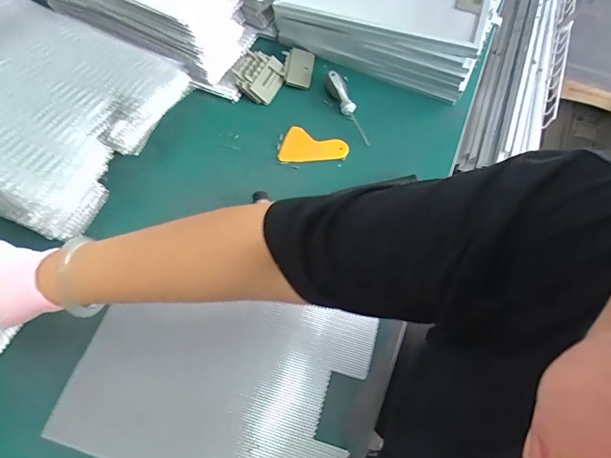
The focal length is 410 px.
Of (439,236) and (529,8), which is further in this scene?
(529,8)

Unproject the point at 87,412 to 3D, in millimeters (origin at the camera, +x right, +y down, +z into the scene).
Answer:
(-253, 213, 477)

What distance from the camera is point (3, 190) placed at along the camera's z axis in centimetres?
42.5

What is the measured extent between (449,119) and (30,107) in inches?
24.95

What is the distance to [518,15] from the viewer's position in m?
1.044

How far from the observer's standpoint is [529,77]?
94.1 cm

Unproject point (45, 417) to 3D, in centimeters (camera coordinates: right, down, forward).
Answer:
(-29.7, 21.6, 47.0)

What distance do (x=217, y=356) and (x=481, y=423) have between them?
14.52 inches

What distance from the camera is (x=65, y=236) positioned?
0.557 metres

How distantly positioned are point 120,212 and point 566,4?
3.673ft

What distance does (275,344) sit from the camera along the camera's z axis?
543 millimetres

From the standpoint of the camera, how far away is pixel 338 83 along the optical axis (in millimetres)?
682

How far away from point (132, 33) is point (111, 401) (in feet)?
1.799

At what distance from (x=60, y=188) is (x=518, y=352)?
1.455ft

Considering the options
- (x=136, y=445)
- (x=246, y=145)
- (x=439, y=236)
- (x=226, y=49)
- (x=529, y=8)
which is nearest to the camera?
(x=439, y=236)

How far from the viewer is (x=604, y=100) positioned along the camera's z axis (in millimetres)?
1092

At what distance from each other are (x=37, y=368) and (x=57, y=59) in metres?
0.384

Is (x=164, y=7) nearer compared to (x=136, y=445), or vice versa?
(x=136, y=445)

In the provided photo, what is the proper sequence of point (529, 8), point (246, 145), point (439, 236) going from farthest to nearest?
point (529, 8)
point (246, 145)
point (439, 236)

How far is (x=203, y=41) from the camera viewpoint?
0.728 m

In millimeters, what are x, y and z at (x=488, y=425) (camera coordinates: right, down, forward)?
(107, 115, 241)

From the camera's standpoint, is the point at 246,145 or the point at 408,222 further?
the point at 246,145

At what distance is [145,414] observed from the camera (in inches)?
19.75
